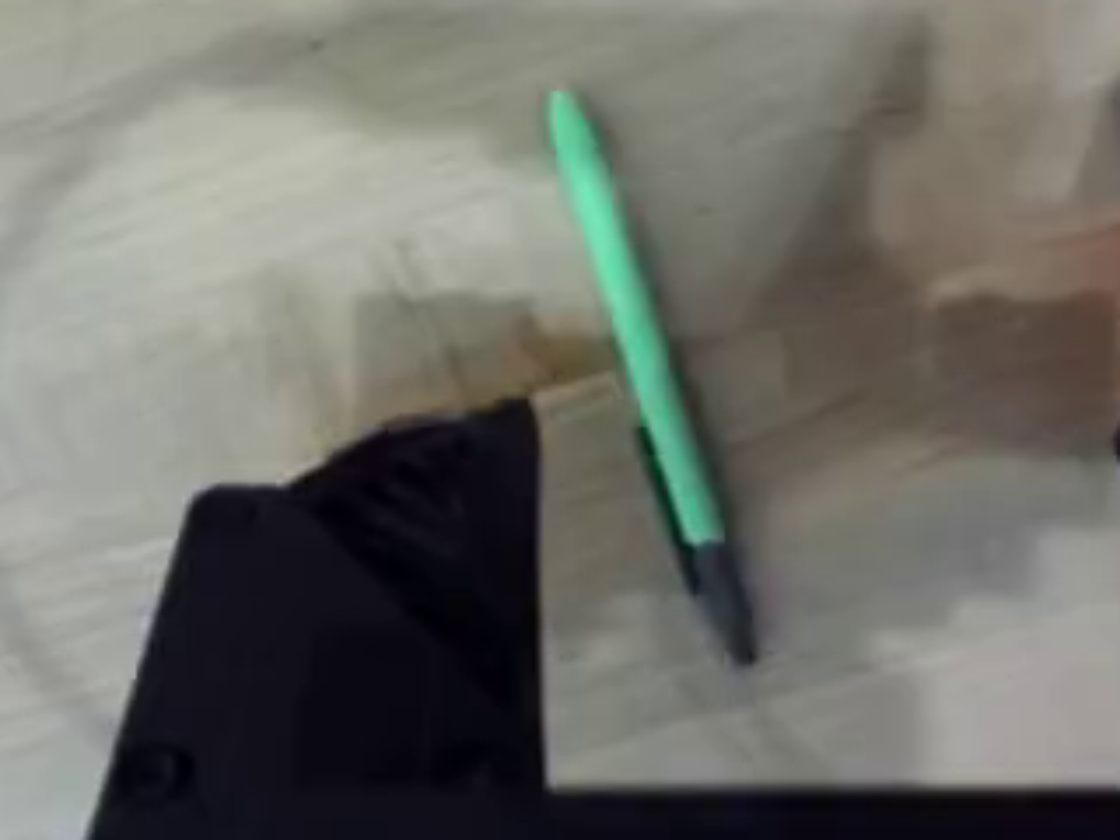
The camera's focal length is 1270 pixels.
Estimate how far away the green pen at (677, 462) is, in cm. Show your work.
True size: about 14.7 cm
Opposite edges: (559, 91), (742, 664)
Size in pixels = sqrt((742 - 559)^2 + (664 - 91)^2) = 602 px
Depth = focal length * true size / size in pixels = 1270 * 14.7 / 602 = 31.0 cm
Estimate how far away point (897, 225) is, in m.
0.311
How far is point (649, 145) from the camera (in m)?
0.307
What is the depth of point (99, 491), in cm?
31.1
